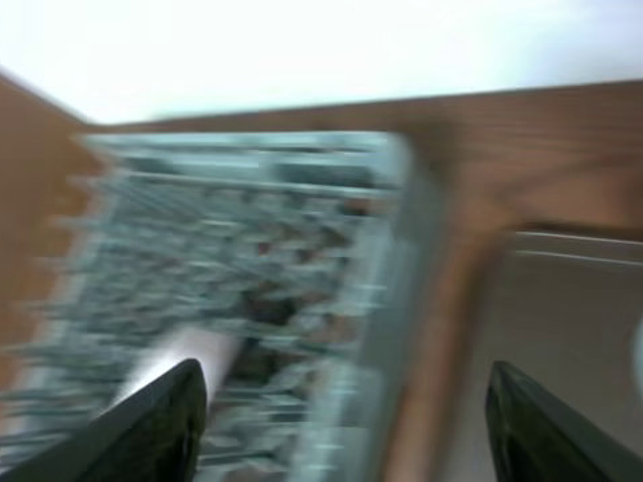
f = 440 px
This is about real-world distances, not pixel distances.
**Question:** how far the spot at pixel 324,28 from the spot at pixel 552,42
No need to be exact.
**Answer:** 0.18 m

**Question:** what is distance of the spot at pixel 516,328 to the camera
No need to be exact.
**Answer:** 0.31 m

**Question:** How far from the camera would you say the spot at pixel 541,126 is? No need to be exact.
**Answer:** 0.35 m

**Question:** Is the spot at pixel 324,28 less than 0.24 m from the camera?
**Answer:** no

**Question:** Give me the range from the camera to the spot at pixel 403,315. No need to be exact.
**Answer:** 0.33 m

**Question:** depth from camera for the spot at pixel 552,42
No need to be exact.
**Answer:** 0.31 m

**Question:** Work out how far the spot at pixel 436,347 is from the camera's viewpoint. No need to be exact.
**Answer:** 0.34 m

